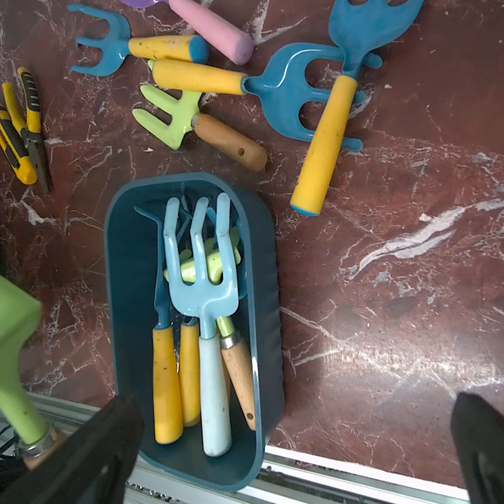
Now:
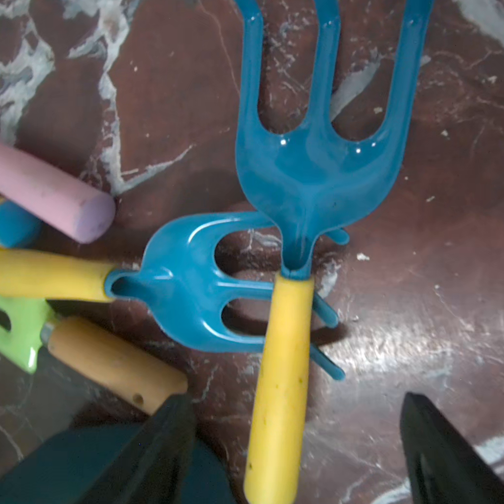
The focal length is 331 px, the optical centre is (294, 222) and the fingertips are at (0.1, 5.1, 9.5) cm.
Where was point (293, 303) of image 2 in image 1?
[344, 87]
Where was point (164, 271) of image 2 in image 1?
[275, 78]
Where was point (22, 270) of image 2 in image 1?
[200, 70]
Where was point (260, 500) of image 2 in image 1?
[301, 200]
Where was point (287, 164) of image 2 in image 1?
[356, 21]
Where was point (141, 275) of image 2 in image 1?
[261, 80]
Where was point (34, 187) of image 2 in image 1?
[217, 25]
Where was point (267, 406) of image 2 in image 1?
[316, 144]
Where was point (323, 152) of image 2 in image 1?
[377, 13]
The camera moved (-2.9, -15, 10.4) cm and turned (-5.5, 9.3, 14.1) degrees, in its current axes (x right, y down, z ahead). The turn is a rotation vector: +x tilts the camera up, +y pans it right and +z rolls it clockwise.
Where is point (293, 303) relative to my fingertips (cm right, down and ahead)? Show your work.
Same point in image 1: (344, 87)
Lens distortion: small, but non-square pixels can throw off triangulation
Estimated depth ≈ 13.7 cm
Right of the camera ≈ 0.0 cm
Down from the camera ≈ 3.1 cm
Offset = (right, down, depth) − fingertips = (0.0, 3.1, 13.7) − (0.1, 5.1, 9.5) = (-0.1, -2.0, 4.2) cm
Is that point where the fingertips would close? no
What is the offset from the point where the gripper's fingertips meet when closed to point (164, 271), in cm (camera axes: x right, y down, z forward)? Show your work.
Same point in image 1: (275, 78)
Lens distortion: small, but non-square pixels can throw off triangulation
Estimated depth ≈ 15.8 cm
Right of the camera = (x − centre x) × depth / focal length = (164 − 294) × 15.8 / 331 = -6.2 cm
Down from the camera = (y − centre y) × depth / focal length = (271 − 222) × 15.8 / 331 = 2.3 cm
Offset = (right, down, depth) − fingertips = (-6.2, 2.3, 15.8) − (0.1, 5.1, 9.5) = (-6.3, -2.8, 6.3) cm
Is that point where the fingertips would close? no
